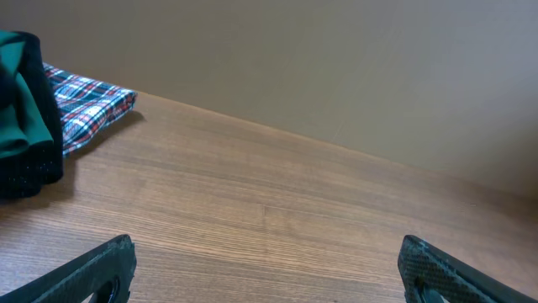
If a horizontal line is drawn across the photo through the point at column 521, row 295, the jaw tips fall above it.
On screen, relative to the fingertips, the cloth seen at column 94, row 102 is higher.
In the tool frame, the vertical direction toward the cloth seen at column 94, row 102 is down.
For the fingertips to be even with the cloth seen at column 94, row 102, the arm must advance 0.32 m.
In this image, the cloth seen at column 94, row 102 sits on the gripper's left.
